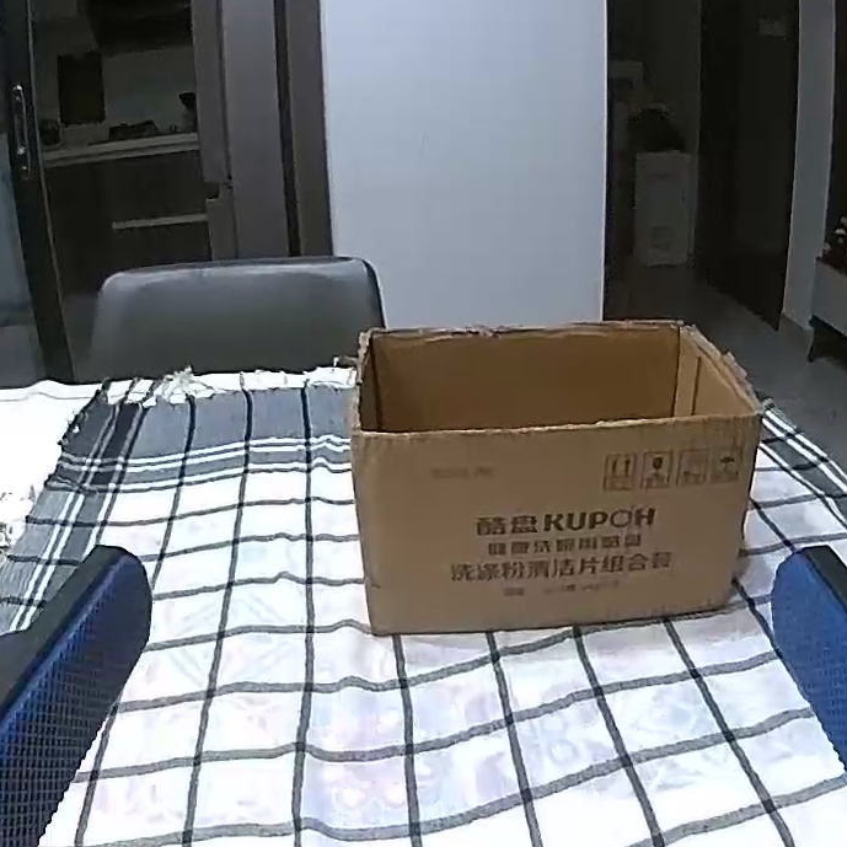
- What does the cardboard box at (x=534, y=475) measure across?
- 22.5 cm
